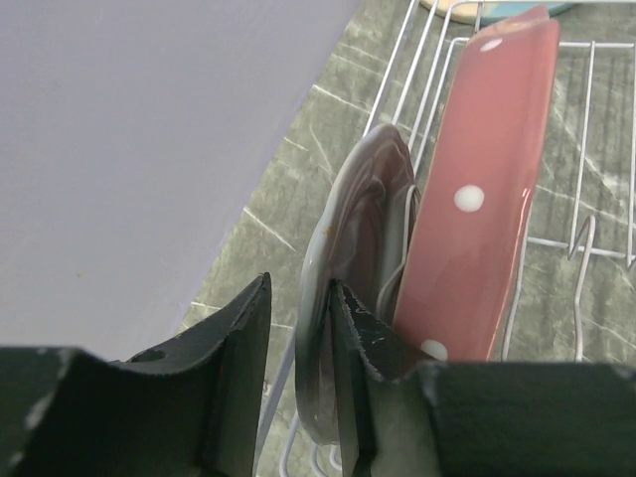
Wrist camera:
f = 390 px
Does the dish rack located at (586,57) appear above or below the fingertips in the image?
The dish rack located at (586,57) appears above the fingertips in the image.
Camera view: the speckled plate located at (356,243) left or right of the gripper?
Easy: right.
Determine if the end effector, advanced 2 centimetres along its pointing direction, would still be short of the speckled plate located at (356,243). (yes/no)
yes
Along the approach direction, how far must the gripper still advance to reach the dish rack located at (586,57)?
25.9 centimetres more.
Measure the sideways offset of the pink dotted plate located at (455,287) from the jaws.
Around 4.0 centimetres right.
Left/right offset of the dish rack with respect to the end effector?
About 23.8 centimetres right, I think.
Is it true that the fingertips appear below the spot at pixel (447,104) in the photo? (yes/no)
Yes.
